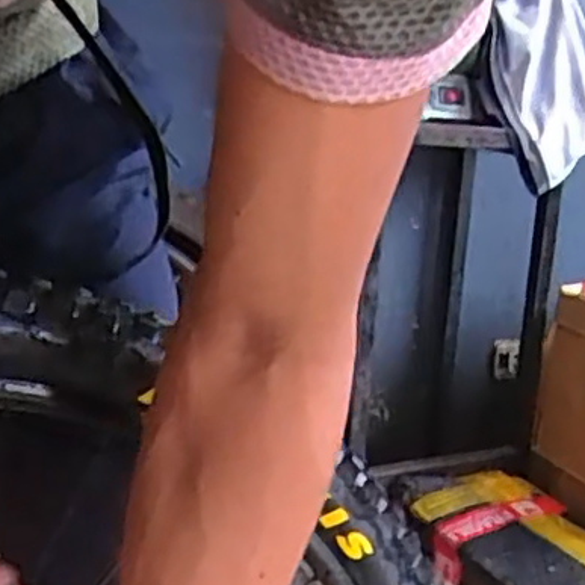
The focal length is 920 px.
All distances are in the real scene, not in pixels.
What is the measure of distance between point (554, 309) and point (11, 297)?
2.931 ft

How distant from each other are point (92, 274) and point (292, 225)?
10.44 inches

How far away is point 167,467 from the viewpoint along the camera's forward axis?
1.272 ft

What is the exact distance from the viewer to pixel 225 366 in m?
0.377

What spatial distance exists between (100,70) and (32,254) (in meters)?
0.113

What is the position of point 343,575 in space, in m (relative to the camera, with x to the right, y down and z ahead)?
(0.033, 0.180, 0.576)

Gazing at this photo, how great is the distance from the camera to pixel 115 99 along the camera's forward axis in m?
0.555

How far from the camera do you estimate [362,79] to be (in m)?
0.294

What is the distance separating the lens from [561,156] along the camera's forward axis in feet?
3.783

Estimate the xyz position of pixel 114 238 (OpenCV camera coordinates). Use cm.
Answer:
(-10.4, -3.1, 56.8)

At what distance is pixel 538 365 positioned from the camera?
1.238 meters

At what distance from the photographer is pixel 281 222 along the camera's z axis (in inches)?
12.68

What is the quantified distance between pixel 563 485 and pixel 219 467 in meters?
0.942

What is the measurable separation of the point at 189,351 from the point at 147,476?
58 millimetres

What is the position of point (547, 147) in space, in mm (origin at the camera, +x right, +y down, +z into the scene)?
(327, -185, 1153)

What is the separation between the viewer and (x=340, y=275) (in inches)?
13.77

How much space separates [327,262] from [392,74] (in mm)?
75

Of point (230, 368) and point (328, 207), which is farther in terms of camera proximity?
point (230, 368)

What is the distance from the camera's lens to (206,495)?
0.378 m
